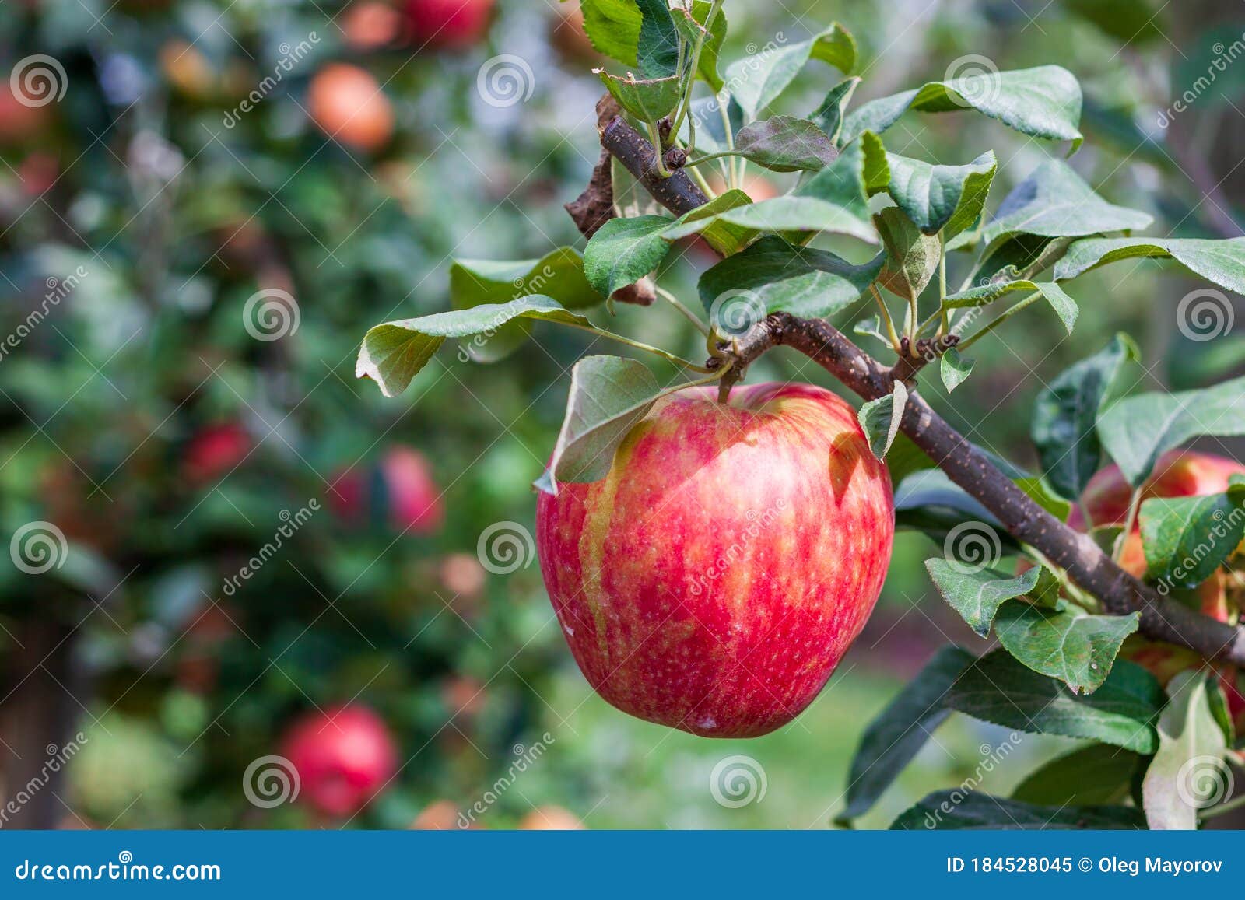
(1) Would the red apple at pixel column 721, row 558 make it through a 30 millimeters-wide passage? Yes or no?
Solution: No
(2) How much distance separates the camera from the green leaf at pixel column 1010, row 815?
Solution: 397 millimeters
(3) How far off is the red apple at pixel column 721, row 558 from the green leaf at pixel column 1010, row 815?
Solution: 106 millimeters
